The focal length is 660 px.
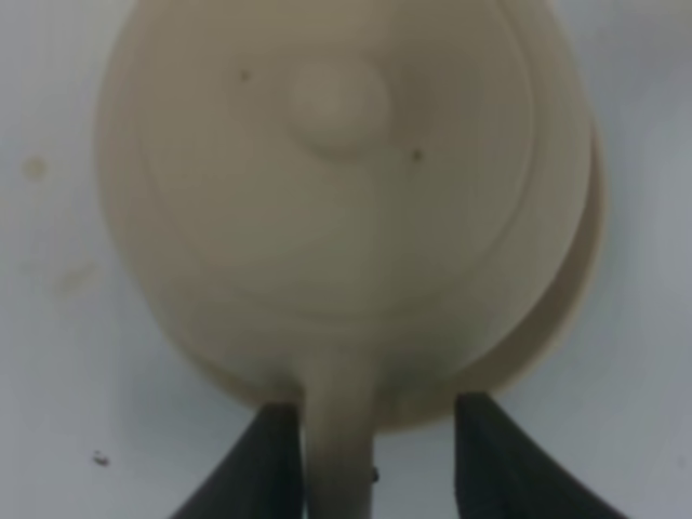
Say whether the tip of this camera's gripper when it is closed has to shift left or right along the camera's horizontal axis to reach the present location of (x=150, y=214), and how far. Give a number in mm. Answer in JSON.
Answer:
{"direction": "left", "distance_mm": 39}

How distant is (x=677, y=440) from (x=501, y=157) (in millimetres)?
84

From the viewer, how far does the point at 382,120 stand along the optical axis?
0.120 meters

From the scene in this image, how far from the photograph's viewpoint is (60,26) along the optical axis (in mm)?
167

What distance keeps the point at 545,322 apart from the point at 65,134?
125 millimetres

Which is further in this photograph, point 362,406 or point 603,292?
point 603,292

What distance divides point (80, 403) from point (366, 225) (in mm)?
92

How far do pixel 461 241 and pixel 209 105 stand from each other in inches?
2.06

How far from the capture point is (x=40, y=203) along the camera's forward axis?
0.163 m

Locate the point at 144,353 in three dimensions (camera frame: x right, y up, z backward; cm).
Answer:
(-5.0, -2.3, -16.1)

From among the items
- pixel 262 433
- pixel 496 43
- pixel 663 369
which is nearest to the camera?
pixel 262 433

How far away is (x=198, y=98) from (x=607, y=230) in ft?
0.330

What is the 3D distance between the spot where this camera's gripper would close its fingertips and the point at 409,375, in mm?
13

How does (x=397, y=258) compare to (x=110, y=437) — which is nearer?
(x=397, y=258)

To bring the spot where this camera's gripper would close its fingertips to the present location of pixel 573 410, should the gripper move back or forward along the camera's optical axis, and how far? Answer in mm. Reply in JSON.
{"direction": "forward", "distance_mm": 37}

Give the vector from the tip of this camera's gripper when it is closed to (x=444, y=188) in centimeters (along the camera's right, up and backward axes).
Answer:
(1.5, 4.3, 0.0)

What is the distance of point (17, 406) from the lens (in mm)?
162

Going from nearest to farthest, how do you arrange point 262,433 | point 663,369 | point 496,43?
point 262,433 → point 496,43 → point 663,369

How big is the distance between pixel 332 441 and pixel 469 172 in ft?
0.179

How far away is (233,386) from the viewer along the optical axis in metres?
0.153

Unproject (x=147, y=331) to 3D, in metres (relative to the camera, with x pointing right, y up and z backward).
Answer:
(-0.049, -0.017, -0.160)

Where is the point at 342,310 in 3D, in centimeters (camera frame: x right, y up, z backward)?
(-0.1, -0.9, -11.5)

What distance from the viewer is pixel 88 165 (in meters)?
0.162

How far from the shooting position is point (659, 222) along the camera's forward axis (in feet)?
0.521

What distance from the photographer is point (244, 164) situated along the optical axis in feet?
0.390

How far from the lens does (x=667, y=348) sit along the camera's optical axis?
157 millimetres
